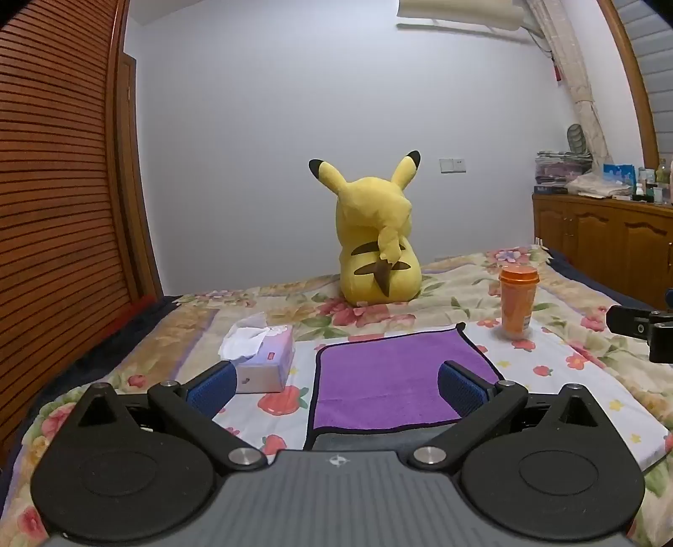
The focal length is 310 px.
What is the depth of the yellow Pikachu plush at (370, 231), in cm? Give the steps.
Real size ~ 36.5 cm
Opposite edges: (366, 177), (377, 303)
Size in the image = sqrt((377 - 366)**2 + (303 - 177)**2) = 126 px
Depth = focal length * real size / size in the image = 310 * 36.5 / 126 = 89.8 cm
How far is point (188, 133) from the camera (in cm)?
165.7
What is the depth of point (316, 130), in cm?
170.4
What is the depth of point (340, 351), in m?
0.608
